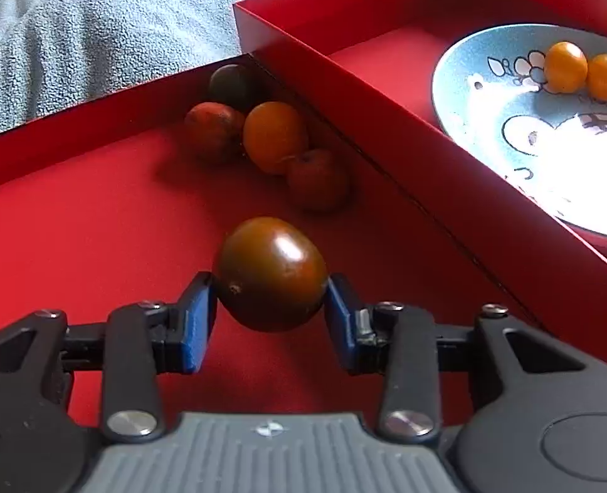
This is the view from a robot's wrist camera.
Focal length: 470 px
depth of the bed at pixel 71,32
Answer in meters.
0.297 m
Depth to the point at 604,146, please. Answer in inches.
9.6 in
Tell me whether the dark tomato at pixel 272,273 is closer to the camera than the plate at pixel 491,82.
yes
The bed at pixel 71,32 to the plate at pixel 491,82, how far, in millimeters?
310 mm
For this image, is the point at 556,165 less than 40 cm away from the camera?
yes
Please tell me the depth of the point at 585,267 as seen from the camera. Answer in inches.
5.3 in
